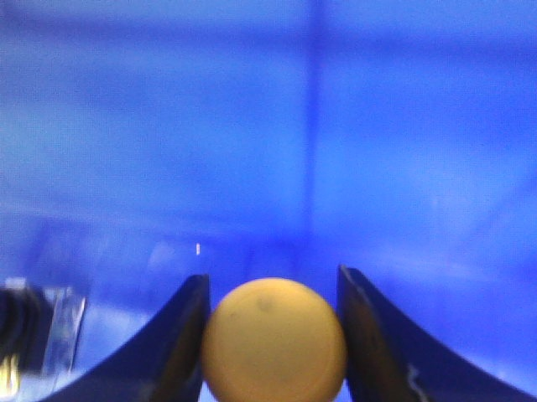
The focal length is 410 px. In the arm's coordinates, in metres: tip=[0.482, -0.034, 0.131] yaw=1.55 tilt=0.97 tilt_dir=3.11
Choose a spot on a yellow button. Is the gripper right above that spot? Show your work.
Yellow button: at (273, 345)
Where the gripper would land: (276, 304)
Offset right in the image ~ -0.002 m
Offset up in the image ~ -0.015 m
Image right, in the arm's axes = (cos(yaw), sin(yaw)) = (cos(1.55), sin(1.55)) = (0.021, 1.000)
Image up, in the arm's axes = (-sin(yaw), cos(yaw)) = (-1.000, 0.021)
Move = offset right * image right + offset up * image up = -0.002 * (0.021, 1.000) + (-0.015) * (-1.000, 0.021) = (0.015, -0.002) m
Goal = tip + move = (0.482, -0.034) + (0.015, -0.002) = (0.497, -0.036) m
Distance to move = sqrt(0.015**2 + (-0.002)**2) = 0.015 m
Lined up (within 0.02 m)? 0.015 < 0.02, so yes
